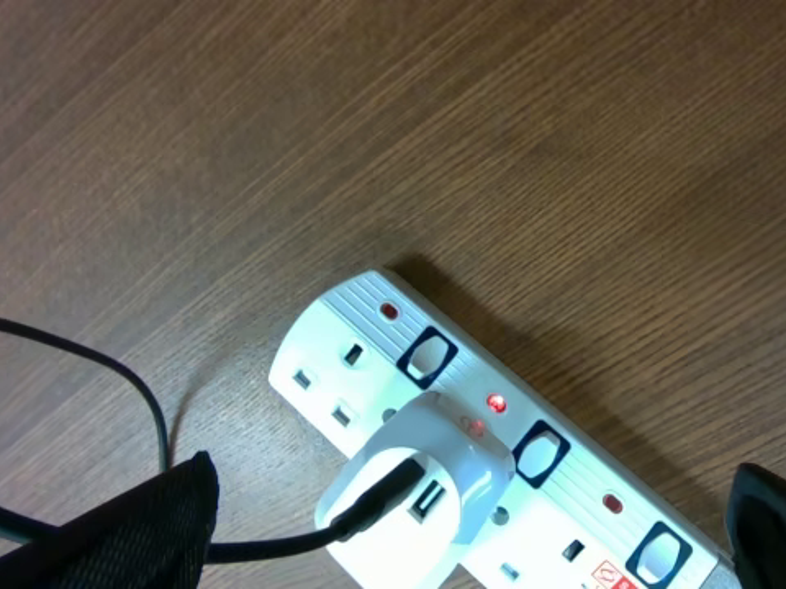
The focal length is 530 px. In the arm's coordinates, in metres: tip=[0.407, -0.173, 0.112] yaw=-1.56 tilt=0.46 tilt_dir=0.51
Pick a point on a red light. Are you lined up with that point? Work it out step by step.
Red light: at (498, 403)
Where the gripper would land: (544, 373)
Offset right in the image ≈ -0.015 m
Offset up in the image ≈ -0.009 m
Image right, in the arm's axes = (cos(yaw), sin(yaw)) = (cos(-1.56), sin(-1.56)) = (0.011, -1.000)
Image up, in the arm's axes = (-sin(yaw), cos(yaw)) = (1.000, 0.011)
Move = offset right × image right + offset up × image up = -0.015 × (0.011, -1.000) + (-0.009) × (1.000, 0.011) = (-0.009, 0.015) m
Goal = tip + move = (0.407, -0.173) + (-0.009, 0.015) = (0.398, -0.158) m
Length of the move = √((-0.009)² + 0.015²) = 0.017 m
Lined up (within 0.02 m)? 0.017 < 0.02, so yes
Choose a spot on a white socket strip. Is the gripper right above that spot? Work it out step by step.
White socket strip: at (555, 540)
Where the gripper would land: (544, 373)
Offset right in the image ≈ 0.007 m
Offset up in the image ≈ -0.056 m
Image right, in the arm's axes = (cos(yaw), sin(yaw)) = (cos(-1.56), sin(-1.56)) = (0.011, -1.000)
Image up, in the arm's axes = (-sin(yaw), cos(yaw)) = (1.000, 0.011)
Move = offset right × image right + offset up × image up = 0.007 × (0.011, -1.000) + (-0.056) × (1.000, 0.011) = (-0.056, -0.008) m
Goal = tip + move = (0.407, -0.173) + (-0.056, -0.008) = (0.351, -0.181) m
Length of the move = √((-0.056)² + (-0.008)²) = 0.057 m
Lined up (within 0.02 m)? 0.057 ≥ 0.02, so no
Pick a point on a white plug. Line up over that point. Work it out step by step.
White plug: at (406, 553)
Where the gripper would land: (544, 373)
Offset right in the image ≈ -0.036 m
Offset up in the image ≈ -0.049 m
Image right, in the arm's axes = (cos(yaw), sin(yaw)) = (cos(-1.56), sin(-1.56)) = (0.011, -1.000)
Image up, in the arm's axes = (-sin(yaw), cos(yaw)) = (1.000, 0.011)
Move = offset right × image right + offset up × image up = -0.036 × (0.011, -1.000) + (-0.049) × (1.000, 0.011) = (-0.049, 0.035) m
Goal = tip + move = (0.407, -0.173) + (-0.049, 0.035) = (0.358, -0.138) m
Length of the move = √((-0.049)² + 0.035²) = 0.060 m
Lined up before moving (within 0.02 m)? 0.060 ≥ 0.02, so no
